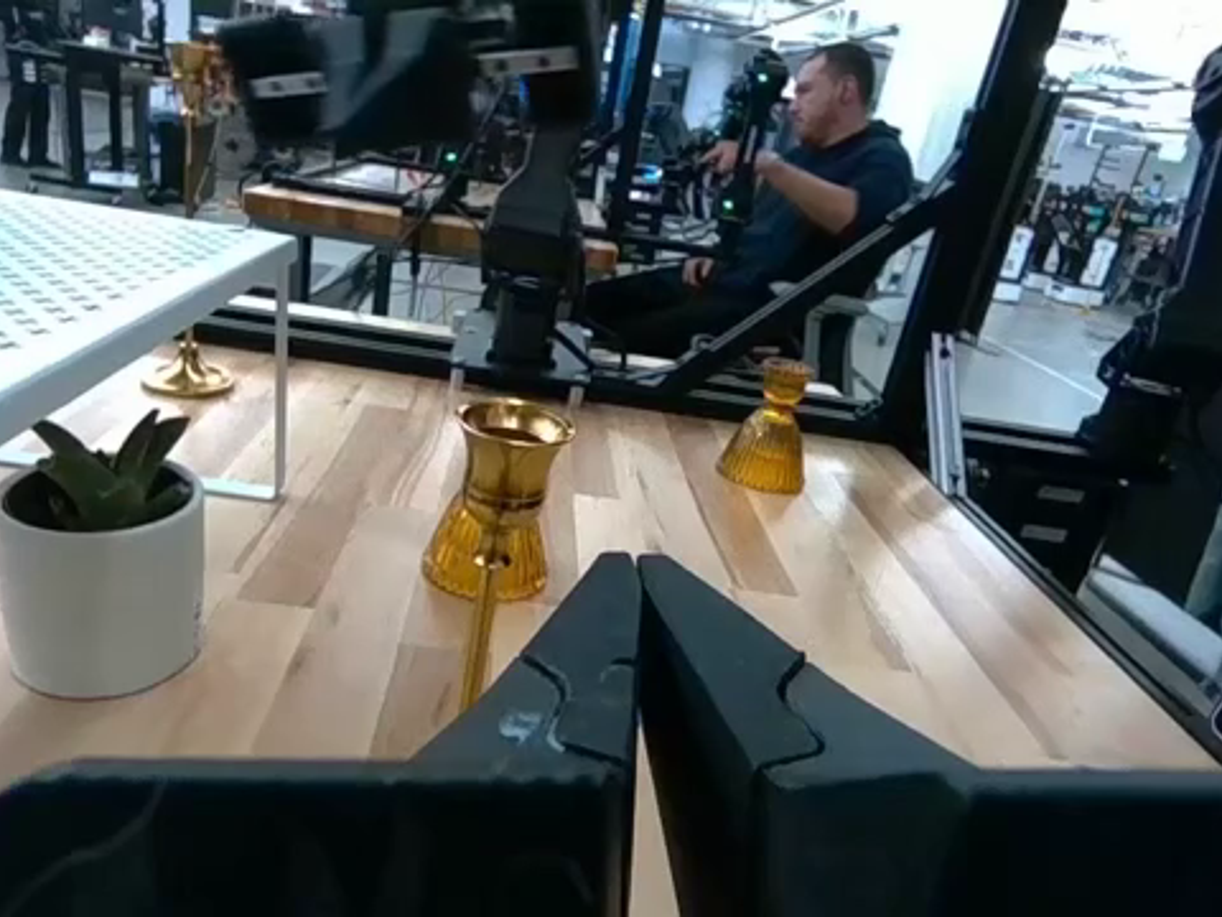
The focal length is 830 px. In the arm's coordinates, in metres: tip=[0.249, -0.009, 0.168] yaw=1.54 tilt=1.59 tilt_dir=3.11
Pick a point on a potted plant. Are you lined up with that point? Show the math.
Potted plant: at (103, 561)
Going straight down, the gripper lands: below the picture
Gap right in the picture: about -0.169 m
Gap up in the picture: about 0.183 m
Picture right, in the arm's axes = (cos(yaw), sin(yaw)) = (cos(1.54), sin(1.54)) = (0.031, 1.000)
Picture up, in the arm's axes = (-sin(yaw), cos(yaw)) = (-1.000, 0.031)
Move = gap right * picture right + gap up * picture up = -0.169 * (0.031, 1.000) + 0.183 * (-1.000, 0.031) = (-0.188, -0.163) m
Goal = tip + move = (0.249, -0.009) + (-0.188, -0.163) = (0.061, -0.172) m
Distance to move = sqrt((-0.188)^2 + (-0.163)^2) = 0.249 m
Lined up (within 0.02 m)? 0.249 >= 0.02, so no
